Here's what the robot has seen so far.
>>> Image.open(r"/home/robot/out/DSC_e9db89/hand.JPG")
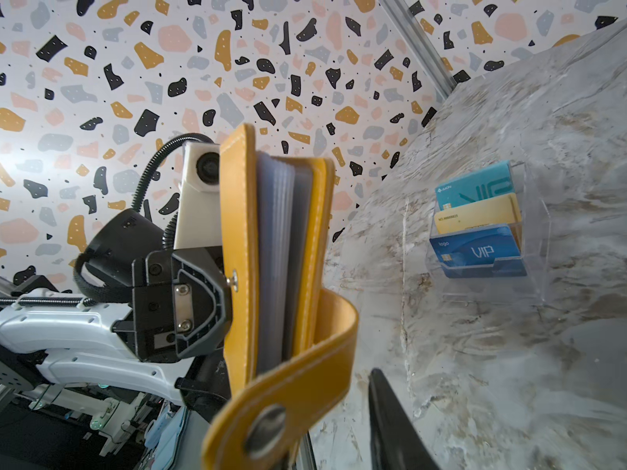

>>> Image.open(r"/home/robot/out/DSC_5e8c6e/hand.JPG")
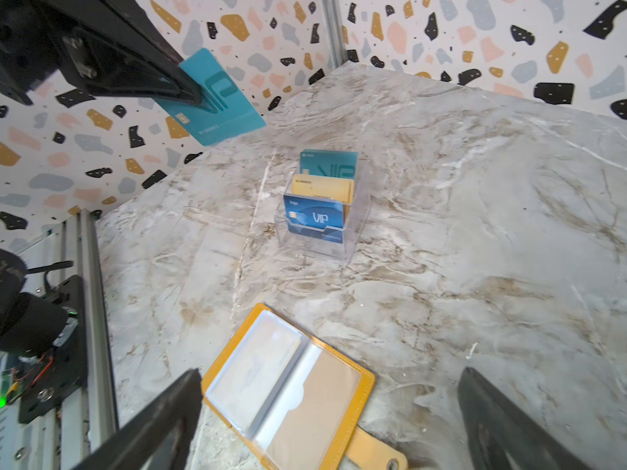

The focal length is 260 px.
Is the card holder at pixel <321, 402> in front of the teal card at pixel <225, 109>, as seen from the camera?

no

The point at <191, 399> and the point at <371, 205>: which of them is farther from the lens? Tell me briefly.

The point at <371, 205> is the more distant one.

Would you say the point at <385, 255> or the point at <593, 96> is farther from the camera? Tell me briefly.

I'd go with the point at <593, 96>.

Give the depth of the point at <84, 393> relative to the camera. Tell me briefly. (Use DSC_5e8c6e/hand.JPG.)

Approximately 33 cm.

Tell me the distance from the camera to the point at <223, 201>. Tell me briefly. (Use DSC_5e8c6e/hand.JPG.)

It's roughly 48 cm from the lens.

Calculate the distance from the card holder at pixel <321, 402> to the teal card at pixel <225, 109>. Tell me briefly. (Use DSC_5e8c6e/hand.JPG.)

That's roughly 24 cm.

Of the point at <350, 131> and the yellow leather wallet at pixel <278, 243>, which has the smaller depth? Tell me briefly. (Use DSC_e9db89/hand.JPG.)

Going with the yellow leather wallet at pixel <278, 243>.

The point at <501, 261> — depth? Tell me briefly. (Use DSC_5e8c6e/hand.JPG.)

27 cm.

